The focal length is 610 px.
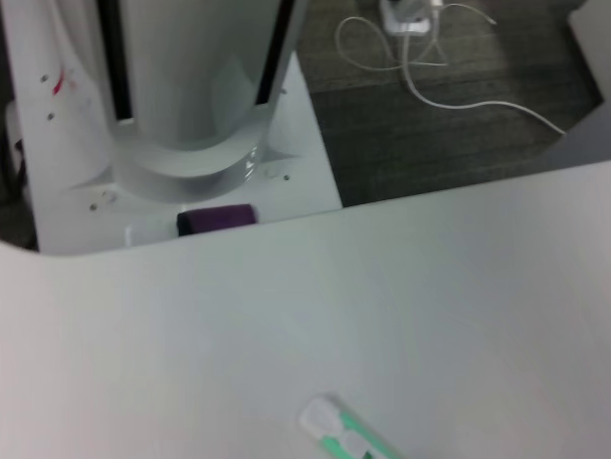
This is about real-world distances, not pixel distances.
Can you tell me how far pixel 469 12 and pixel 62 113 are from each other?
0.932m

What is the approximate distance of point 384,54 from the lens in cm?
127.3

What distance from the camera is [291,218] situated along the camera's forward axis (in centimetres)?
28.7

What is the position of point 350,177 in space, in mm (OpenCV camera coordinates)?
(85, -99, 1160)

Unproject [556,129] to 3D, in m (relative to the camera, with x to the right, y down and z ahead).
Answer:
(0.533, -0.213, 1.298)

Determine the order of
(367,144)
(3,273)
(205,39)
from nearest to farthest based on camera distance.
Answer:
(3,273)
(205,39)
(367,144)

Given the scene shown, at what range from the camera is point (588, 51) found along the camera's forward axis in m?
1.293

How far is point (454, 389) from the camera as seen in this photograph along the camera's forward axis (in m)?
0.274

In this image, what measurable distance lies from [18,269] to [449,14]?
127.1 centimetres

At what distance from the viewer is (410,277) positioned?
0.288m

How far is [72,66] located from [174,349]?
672mm

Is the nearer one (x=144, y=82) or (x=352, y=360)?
(x=352, y=360)

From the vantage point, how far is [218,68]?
61.2cm

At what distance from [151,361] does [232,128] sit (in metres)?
0.503

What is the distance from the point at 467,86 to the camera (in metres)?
1.288

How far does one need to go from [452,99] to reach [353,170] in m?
0.286

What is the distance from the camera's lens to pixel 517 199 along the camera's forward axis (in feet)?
1.035

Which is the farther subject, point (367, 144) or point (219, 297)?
point (367, 144)

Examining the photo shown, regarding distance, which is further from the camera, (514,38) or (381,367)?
(514,38)

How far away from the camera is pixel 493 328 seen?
11.33 inches

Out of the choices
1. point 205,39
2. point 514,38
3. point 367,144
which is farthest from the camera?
point 514,38

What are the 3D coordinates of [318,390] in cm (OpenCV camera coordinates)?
(0.5, 6.9, 26.2)

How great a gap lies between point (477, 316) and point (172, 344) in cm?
14.1
